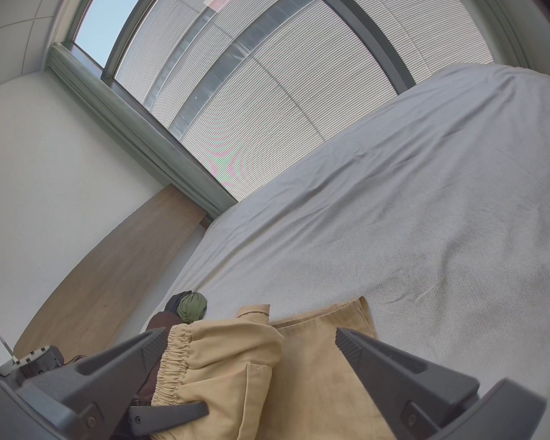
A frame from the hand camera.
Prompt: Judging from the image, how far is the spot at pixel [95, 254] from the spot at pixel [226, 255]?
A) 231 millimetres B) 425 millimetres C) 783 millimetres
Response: C)

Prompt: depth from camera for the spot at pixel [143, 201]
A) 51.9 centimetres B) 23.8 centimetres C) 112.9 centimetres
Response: C)

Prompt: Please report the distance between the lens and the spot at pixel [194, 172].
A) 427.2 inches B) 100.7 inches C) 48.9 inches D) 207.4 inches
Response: C)

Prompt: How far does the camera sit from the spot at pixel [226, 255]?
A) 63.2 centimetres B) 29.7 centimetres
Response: A)

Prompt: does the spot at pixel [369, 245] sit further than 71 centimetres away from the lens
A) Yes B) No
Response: B)

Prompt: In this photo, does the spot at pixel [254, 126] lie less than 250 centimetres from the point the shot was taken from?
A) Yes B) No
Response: A)

